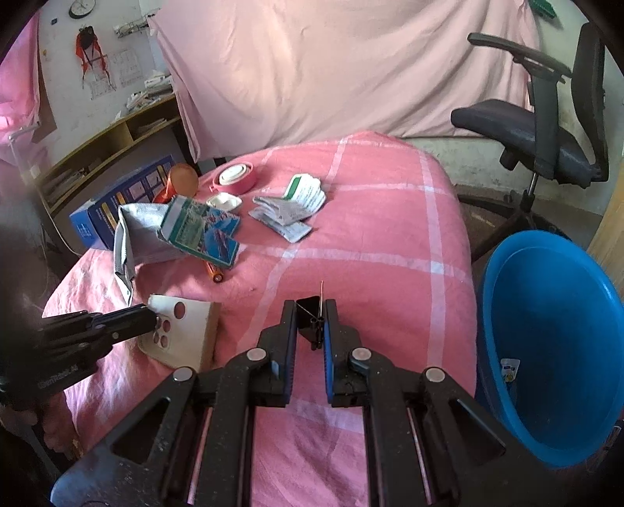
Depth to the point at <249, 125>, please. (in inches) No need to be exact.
45
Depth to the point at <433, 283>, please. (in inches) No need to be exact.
5
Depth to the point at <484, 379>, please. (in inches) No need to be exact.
4
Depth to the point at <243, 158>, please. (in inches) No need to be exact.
14
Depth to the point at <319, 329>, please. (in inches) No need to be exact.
4
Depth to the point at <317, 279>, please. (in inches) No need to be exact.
6
